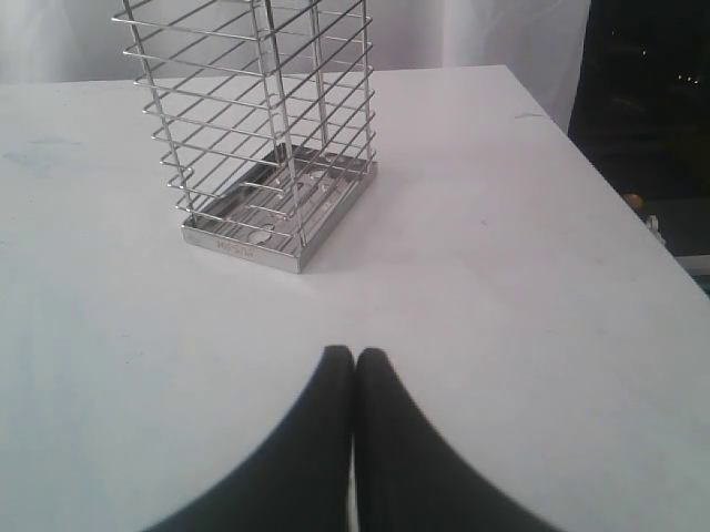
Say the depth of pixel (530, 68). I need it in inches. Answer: That's 29.8 in.
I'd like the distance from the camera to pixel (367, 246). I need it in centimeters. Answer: About 41.6 cm.
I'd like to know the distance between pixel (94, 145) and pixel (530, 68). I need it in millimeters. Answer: The distance is about 563 mm.
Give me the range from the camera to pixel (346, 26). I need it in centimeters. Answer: Around 71.4 cm.
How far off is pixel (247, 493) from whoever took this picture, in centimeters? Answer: Estimated at 6.4 cm.
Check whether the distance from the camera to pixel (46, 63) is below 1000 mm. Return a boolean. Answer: True
